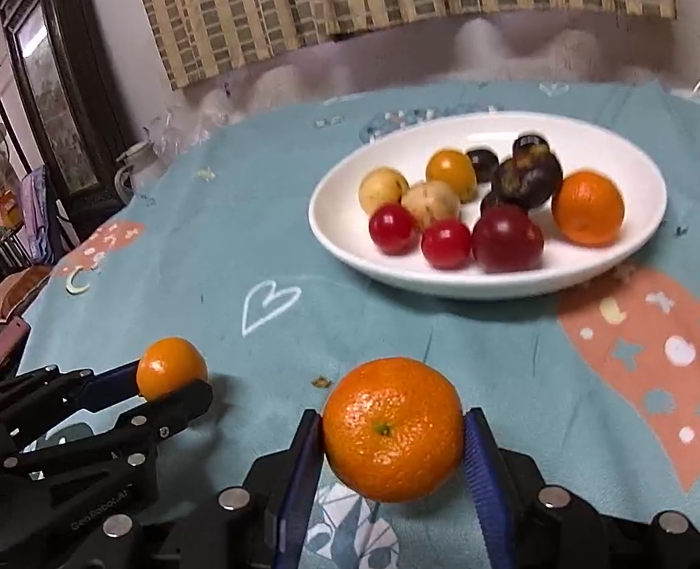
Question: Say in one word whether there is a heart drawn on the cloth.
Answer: Yes

Question: How far is it from the mandarin at 393,428 over to the surface at 338,70?
Answer: 117.2 cm

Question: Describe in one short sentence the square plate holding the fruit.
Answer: The plate holding the fruit is round, not square.

Question: Judge whether the mandarin at 393,428 lies more than 4 cm away from the camera.
Answer: yes

Question: the surface at 614,545 or the surface at 529,305 nearer to camera
Answer: the surface at 614,545

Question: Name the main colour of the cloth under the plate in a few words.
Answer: Teal blue

Question: Tell me: the surface at 235,21 or the surface at 517,265, which is nearer the camera?
Answer: the surface at 517,265

